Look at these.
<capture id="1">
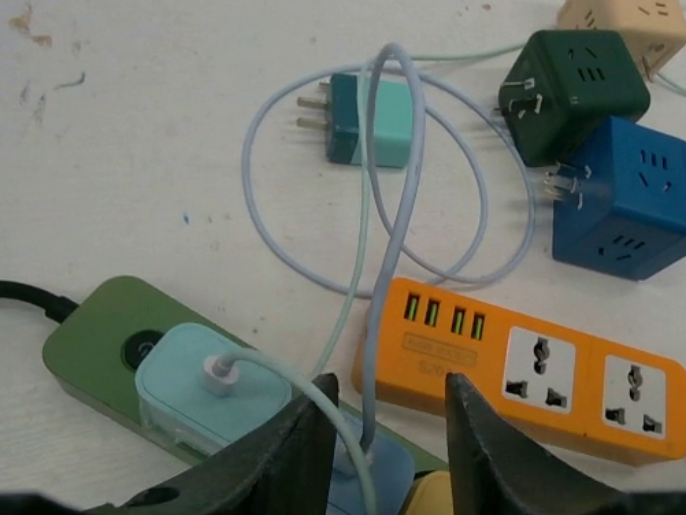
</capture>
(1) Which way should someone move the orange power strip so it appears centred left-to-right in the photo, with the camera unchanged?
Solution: left
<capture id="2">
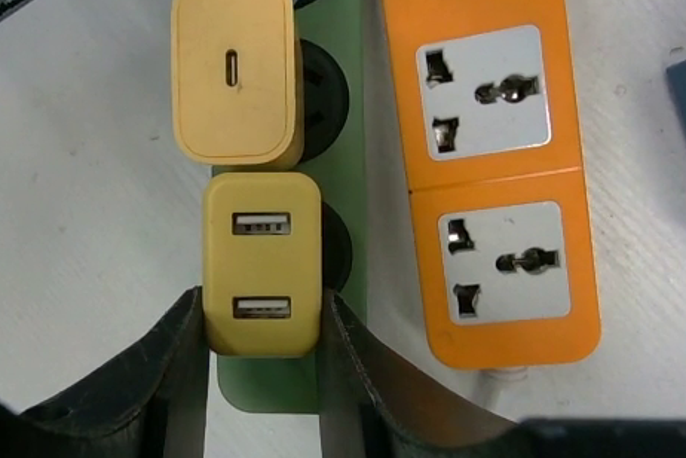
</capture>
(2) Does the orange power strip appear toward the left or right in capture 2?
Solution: right
